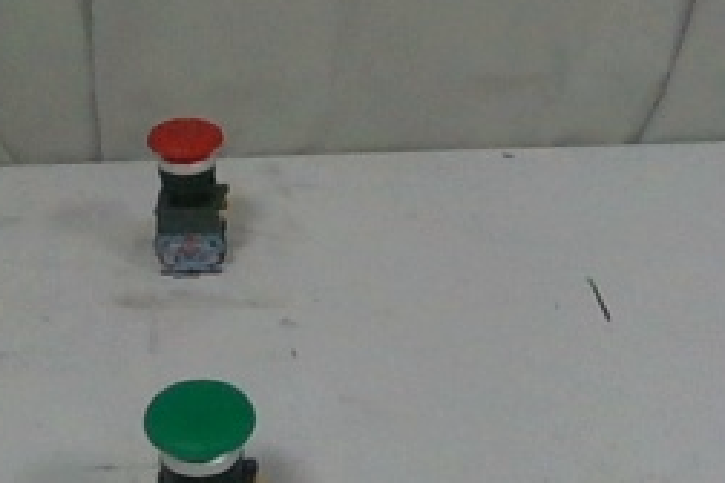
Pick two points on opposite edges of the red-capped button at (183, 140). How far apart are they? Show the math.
Real size ≈ 3.7 cm
Edges: (148, 140), (222, 140)
Apparent size = 222 - 148 = 74 px
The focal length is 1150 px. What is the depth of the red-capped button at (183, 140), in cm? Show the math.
Distance from the camera = focal length * real size / apparent size = 1150 * 3.7 / 74 = 57.5 cm
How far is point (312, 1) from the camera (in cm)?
63.9
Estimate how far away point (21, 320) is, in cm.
57.2
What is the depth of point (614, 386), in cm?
51.6
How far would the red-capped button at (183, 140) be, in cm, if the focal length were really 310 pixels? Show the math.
Distance from the camera = focal length * real size / apparent size = 310 * 3.7 / 74 = 15.5 cm
